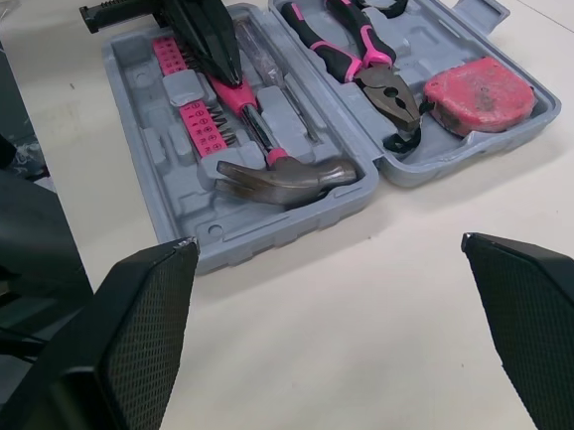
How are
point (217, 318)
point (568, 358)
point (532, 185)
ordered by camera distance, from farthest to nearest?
1. point (532, 185)
2. point (217, 318)
3. point (568, 358)

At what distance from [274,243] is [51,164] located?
0.157m

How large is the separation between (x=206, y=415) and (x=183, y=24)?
0.717 ft

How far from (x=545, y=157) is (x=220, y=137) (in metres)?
0.196

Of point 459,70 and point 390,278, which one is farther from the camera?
point 459,70

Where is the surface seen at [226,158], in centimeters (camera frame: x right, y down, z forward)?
(-3.5, -3.2, 22.7)

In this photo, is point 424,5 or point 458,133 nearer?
point 458,133

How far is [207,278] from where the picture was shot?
0.658ft

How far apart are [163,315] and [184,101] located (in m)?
0.201

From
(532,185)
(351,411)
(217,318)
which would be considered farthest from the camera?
(532,185)

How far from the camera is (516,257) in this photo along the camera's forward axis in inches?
3.06

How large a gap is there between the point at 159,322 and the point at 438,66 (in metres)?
0.260

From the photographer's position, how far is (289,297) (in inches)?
7.52

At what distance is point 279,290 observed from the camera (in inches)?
7.62

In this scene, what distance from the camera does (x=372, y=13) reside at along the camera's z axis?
0.302 metres

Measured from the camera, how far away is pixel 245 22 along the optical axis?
0.986 feet

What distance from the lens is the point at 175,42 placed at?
28.8 centimetres

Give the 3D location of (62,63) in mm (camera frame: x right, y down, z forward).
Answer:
(-176, -119, 306)

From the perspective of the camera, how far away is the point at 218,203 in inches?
8.59

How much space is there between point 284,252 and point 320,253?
0.019 m

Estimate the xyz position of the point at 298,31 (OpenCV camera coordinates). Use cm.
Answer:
(0.9, -13.8, 29.3)

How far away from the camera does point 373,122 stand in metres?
0.238

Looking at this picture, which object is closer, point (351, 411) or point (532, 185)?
point (351, 411)
